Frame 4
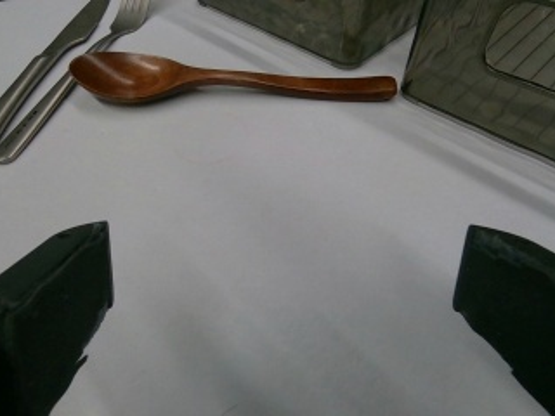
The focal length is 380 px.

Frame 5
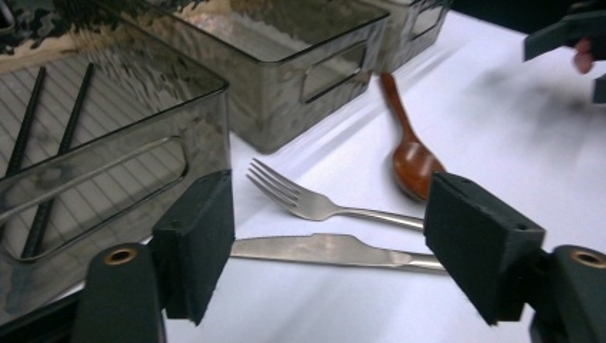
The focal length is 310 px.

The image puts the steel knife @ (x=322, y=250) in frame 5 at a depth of 19 centimeters.
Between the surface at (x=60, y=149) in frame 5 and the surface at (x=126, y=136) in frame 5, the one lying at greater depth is the surface at (x=60, y=149) in frame 5.
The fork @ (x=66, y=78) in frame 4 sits 22 centimeters from the camera.
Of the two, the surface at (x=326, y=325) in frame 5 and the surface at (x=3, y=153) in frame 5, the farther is the surface at (x=3, y=153) in frame 5.
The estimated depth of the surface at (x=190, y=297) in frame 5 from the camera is 7 centimeters.
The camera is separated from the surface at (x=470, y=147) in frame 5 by 27 centimeters.
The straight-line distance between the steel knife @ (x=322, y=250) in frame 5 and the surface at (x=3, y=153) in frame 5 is 23 centimeters.
